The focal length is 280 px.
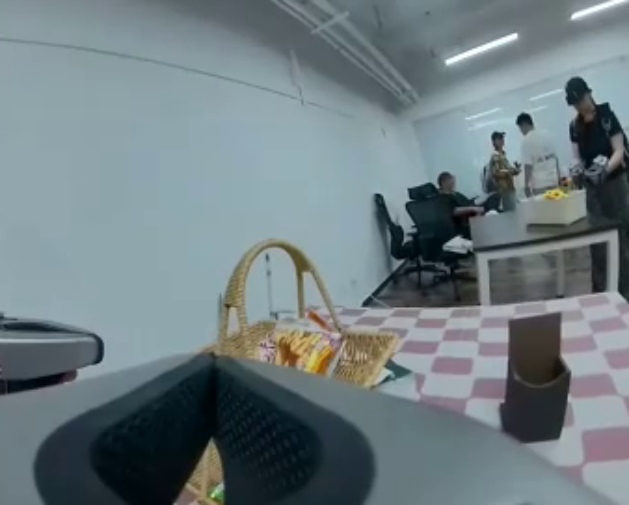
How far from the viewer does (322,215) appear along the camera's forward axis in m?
2.396

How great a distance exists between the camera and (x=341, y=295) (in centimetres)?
256.7

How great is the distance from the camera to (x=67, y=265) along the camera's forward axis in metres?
0.805

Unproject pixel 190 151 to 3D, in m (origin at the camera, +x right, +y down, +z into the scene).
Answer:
(-0.637, -0.534, 1.320)

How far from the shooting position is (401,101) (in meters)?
4.818

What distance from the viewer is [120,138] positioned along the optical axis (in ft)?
3.216

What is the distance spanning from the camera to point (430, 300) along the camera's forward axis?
9.055 ft

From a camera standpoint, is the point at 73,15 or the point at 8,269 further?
the point at 73,15

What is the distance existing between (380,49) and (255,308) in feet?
13.929

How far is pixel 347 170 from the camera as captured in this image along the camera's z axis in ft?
9.525

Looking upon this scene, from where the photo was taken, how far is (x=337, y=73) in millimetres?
3135

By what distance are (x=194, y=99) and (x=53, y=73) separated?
2.599ft

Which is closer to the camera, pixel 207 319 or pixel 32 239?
pixel 32 239

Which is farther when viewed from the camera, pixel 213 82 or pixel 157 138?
pixel 213 82

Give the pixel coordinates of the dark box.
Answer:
(535, 381)

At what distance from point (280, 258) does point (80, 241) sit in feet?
4.085

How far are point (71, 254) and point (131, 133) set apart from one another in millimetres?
635

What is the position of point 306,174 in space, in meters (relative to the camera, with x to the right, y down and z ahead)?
(-0.050, -0.623, 2.243)
